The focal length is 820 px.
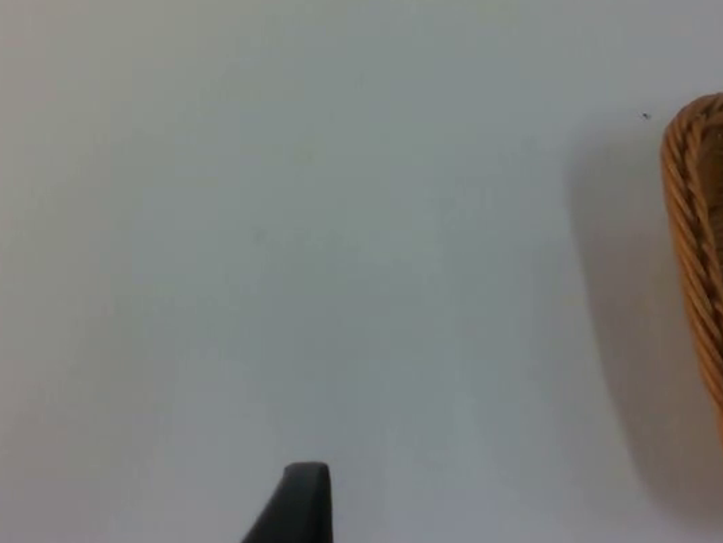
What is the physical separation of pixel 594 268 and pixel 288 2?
0.229 m

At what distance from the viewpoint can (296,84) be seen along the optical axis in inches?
17.91

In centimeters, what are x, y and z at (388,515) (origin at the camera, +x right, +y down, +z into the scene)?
(1.2, 10.8, 36.3)

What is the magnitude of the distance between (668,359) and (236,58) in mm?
275

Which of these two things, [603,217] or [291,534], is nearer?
[291,534]

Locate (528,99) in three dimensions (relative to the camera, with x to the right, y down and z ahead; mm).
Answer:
(90, -93, 452)

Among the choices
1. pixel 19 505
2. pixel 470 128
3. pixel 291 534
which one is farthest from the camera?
pixel 470 128

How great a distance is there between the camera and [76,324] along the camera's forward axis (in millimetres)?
398

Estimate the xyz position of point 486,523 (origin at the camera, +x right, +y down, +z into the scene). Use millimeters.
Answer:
(55, 111, 363)

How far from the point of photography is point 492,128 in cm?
44.4

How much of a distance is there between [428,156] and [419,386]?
12.5 centimetres

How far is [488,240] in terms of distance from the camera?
0.418 m

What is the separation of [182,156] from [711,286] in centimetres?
26.4

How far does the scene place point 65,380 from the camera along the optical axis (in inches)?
15.20

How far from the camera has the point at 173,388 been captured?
15.17 inches

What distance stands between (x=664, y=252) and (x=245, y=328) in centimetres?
21.1

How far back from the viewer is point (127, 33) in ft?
1.534

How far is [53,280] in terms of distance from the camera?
0.407 m

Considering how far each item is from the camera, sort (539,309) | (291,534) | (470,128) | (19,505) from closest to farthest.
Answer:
(291,534) < (19,505) < (539,309) < (470,128)

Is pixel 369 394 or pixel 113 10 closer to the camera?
pixel 369 394

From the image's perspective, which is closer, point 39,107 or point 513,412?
point 513,412

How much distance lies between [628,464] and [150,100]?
30.5cm

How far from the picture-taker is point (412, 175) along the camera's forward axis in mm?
432
